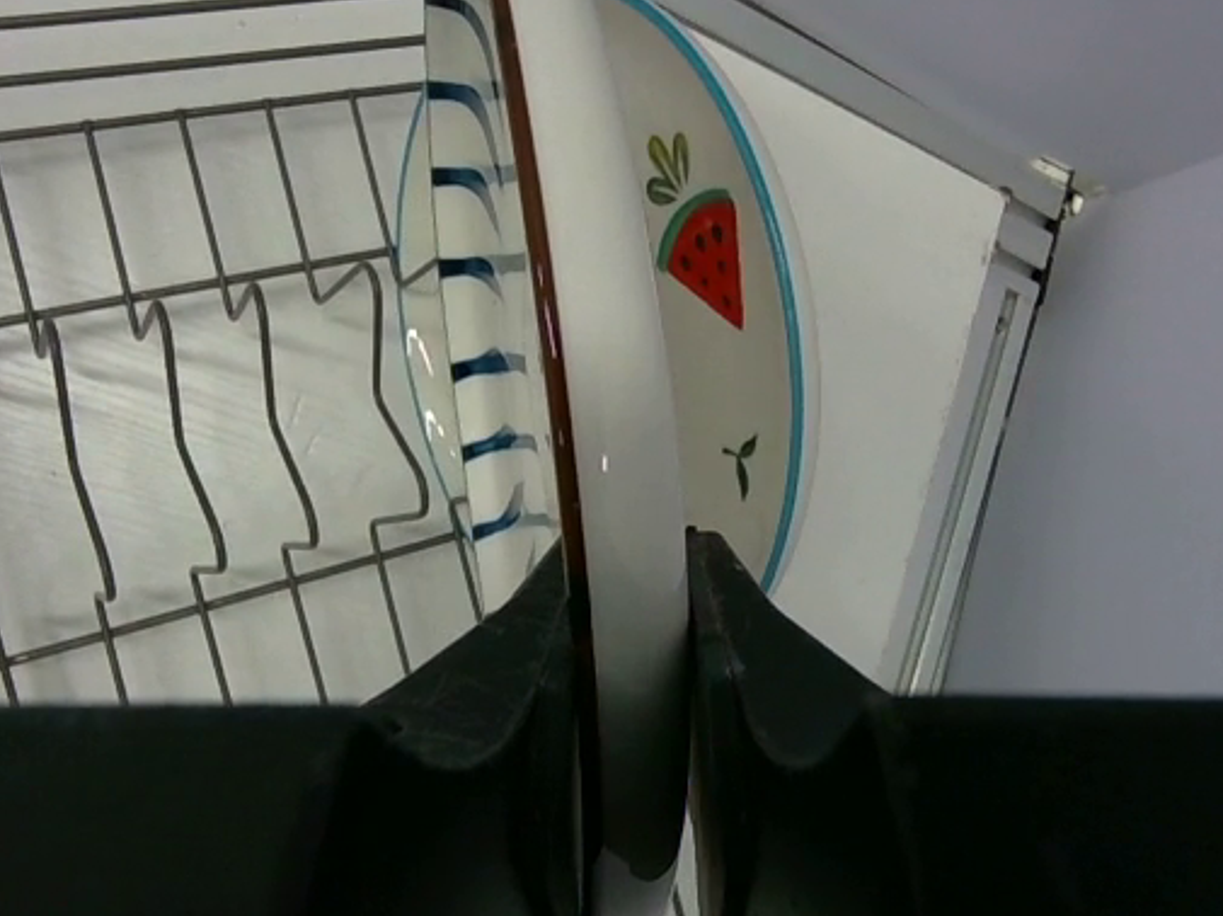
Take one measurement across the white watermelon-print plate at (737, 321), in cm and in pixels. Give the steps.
Physical size ≈ 12.6 cm
Edges: (680, 27), (779, 578)
Size in pixels = √((779 − 680)² + (578 − 27)²) = 560 px
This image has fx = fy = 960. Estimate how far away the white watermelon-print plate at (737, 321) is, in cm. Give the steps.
Depth = focal length × physical size ÷ size in pixels = 960 × 12.6 ÷ 560 = 21.6 cm
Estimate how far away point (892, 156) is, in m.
0.46
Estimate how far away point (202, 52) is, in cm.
35.4
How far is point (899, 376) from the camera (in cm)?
45.1
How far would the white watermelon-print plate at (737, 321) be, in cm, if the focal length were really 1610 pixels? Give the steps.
Depth = focal length × physical size ÷ size in pixels = 1610 × 12.6 ÷ 560 = 36.2 cm
